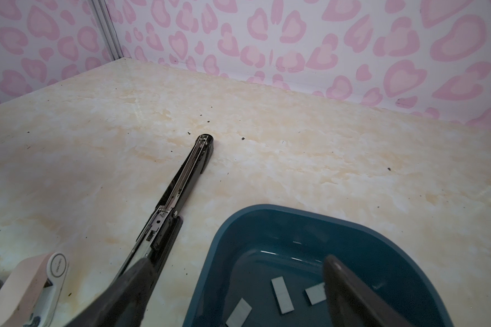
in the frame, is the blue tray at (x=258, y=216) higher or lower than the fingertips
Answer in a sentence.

In the frame, the blue tray at (x=258, y=216) appears higher than the fingertips.

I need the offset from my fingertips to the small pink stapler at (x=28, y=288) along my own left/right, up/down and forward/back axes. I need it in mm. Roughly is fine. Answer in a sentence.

Along the gripper's own axes, the small pink stapler at (x=28, y=288) is offset from the fingertips by 175mm to the left, 75mm down and 36mm forward.

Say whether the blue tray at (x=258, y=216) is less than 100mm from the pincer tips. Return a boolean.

True

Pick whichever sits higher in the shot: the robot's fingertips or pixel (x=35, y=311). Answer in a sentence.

In the shot, the robot's fingertips appear higher than pixel (x=35, y=311).

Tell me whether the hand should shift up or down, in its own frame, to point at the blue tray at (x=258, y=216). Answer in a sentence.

To aim directly at the blue tray at (x=258, y=216), the end effector must shift, in its own frame, down.

